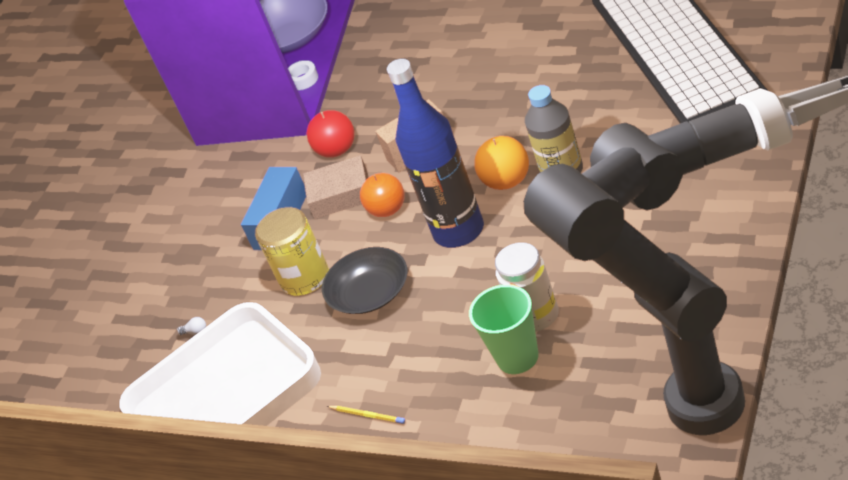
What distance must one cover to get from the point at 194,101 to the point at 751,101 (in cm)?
103.1

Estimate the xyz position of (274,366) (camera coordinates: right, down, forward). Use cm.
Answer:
(-20.2, 17.1, 215.6)

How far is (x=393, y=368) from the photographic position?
2.098m

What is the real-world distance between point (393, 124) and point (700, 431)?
0.722 metres

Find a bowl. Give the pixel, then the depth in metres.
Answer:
(364,280), 2.223 metres

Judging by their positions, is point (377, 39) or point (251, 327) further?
point (377, 39)

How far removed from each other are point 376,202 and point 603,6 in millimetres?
518

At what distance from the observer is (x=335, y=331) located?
7.136ft

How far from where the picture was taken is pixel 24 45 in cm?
290.3

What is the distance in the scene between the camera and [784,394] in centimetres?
307.9

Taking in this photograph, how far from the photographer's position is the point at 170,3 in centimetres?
234.1

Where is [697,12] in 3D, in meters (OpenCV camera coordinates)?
(0.415, -0.345, 2.415)

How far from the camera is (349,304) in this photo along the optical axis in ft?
7.209

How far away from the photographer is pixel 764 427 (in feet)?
9.966

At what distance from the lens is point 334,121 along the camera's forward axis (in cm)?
239.5

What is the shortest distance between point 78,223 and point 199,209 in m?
0.207

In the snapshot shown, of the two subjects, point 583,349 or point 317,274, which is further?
point 317,274
